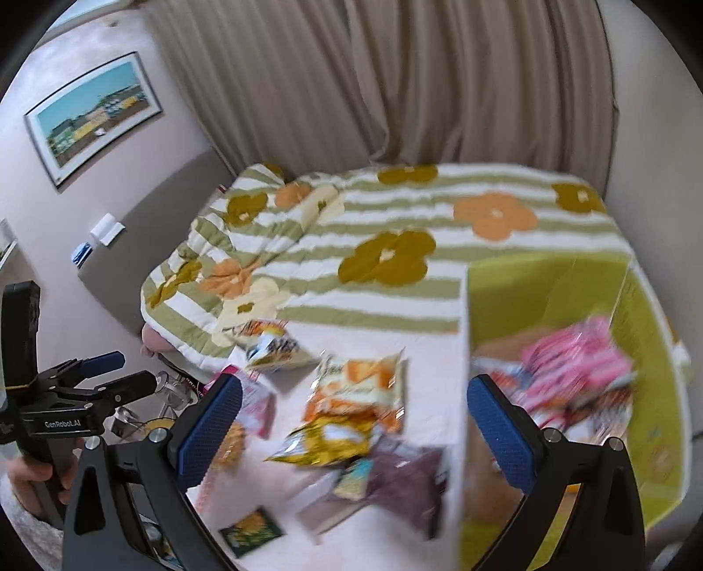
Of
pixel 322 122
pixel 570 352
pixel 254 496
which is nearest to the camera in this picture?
pixel 570 352

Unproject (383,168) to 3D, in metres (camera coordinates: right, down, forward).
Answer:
(0.143, -0.641, 1.195)

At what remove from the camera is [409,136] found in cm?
110.6

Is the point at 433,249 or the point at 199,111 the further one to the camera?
the point at 199,111

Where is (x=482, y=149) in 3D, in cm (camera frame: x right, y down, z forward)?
(61.5, -72.6, 103.8)

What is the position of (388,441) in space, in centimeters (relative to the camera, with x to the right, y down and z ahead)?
(3.6, 14.7, 25.2)

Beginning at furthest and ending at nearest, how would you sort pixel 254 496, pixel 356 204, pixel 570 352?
pixel 356 204 > pixel 254 496 > pixel 570 352

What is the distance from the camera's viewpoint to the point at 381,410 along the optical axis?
28.9 centimetres

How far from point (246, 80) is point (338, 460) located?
1.64 meters

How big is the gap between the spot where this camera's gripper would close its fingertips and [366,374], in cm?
19.0

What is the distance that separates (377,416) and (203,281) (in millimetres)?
849

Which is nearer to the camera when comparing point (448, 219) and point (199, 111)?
point (448, 219)

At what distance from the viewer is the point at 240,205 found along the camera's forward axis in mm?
1140

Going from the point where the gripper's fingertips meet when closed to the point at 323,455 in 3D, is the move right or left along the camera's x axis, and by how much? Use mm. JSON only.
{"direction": "left", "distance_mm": 34}

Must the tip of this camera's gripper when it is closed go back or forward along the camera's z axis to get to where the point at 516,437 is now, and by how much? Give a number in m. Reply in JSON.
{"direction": "back", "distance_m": 0.065}

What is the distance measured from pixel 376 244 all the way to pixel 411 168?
1.720ft

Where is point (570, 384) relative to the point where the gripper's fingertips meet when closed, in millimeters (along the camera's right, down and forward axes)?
(187, 37, 41)

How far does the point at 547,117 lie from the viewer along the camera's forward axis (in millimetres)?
765

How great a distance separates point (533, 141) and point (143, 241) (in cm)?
195.0

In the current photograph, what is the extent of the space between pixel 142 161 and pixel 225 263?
87.7cm

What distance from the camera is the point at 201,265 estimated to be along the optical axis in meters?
0.92

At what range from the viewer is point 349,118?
113.8 cm

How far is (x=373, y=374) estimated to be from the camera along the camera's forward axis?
0.31 metres

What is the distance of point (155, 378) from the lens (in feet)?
0.51

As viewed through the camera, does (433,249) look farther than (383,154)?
No

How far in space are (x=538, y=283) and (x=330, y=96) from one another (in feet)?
4.28

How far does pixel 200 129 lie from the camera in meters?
1.25
